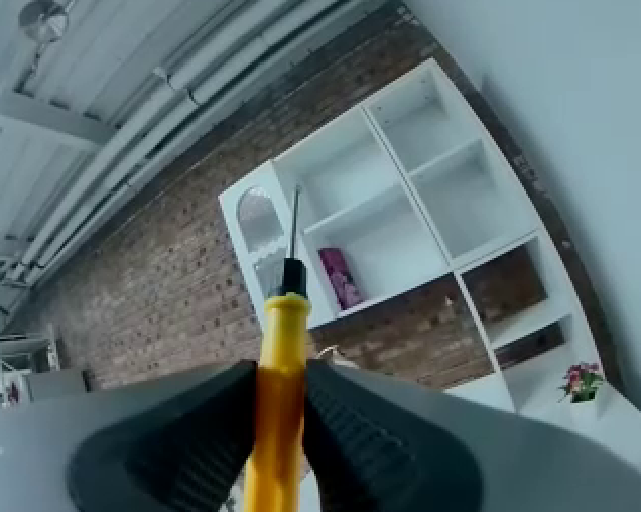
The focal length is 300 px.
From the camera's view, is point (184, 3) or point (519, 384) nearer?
point (519, 384)

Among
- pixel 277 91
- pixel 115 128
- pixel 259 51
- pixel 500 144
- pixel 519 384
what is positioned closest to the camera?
pixel 519 384

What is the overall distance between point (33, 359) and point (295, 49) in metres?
4.327

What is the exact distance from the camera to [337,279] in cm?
115.6

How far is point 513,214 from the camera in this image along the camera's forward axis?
978mm

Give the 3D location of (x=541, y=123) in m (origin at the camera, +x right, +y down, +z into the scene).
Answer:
(0.724, -0.403, 0.821)

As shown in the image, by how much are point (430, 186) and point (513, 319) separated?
22.77 inches

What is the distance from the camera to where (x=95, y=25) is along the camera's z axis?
1051 mm

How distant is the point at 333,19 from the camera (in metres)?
1.248

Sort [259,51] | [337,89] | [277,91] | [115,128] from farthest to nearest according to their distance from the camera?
[115,128] > [277,91] > [337,89] > [259,51]

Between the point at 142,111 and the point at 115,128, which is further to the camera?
the point at 115,128

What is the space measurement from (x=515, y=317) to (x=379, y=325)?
0.544 m

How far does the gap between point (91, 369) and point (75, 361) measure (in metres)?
0.348

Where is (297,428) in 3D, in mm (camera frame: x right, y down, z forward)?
(-8, 65, 107)

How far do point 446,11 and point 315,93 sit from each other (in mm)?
757

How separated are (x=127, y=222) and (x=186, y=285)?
0.811m

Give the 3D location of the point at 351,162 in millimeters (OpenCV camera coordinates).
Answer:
(143, -412, 1299)

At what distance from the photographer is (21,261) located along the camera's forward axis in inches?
82.93

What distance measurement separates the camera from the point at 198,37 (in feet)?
4.626

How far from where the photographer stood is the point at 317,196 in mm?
1359

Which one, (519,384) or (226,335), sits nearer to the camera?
(519,384)

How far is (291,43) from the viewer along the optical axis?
132.3 cm

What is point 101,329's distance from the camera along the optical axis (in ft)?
7.079
